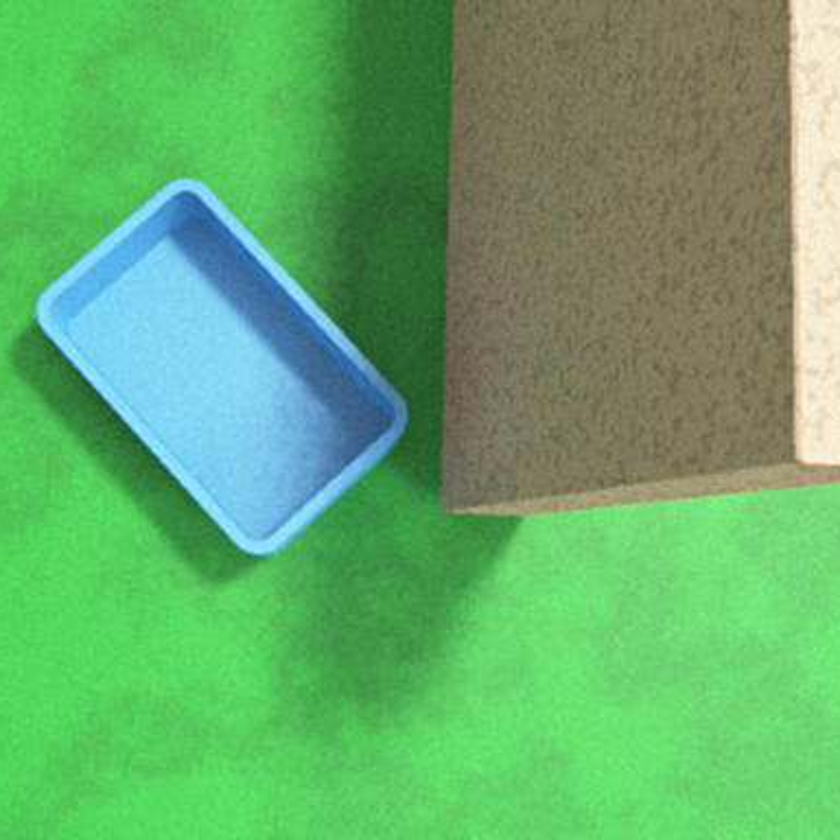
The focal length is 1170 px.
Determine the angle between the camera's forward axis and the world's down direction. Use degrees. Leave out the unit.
9
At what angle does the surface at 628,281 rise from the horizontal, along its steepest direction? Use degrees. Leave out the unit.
78
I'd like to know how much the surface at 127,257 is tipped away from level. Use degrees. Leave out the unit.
89
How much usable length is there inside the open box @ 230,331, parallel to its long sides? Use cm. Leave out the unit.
7.0
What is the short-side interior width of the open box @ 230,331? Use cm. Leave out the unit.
4.2
